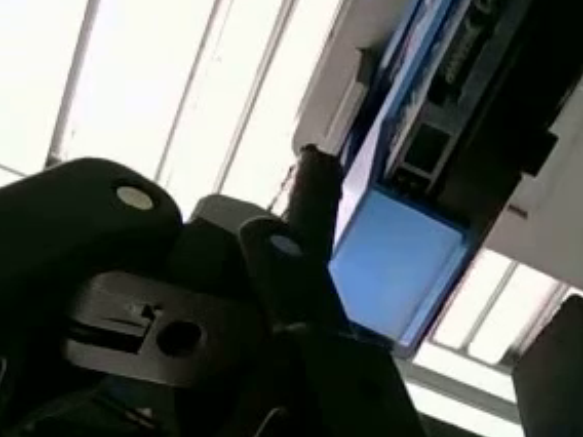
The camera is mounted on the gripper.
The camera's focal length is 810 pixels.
The range from the camera to the surface at x=189, y=245 is 4 in.
The surface at x=196, y=103 has a depth from the camera of 12 in.
The surface at x=87, y=312 is at a depth of 4 in.
In camera coordinates, the surface at x=200, y=382 has a depth of 4 in.
From where the picture was taken, the surface at x=224, y=224 is about 5 in away.
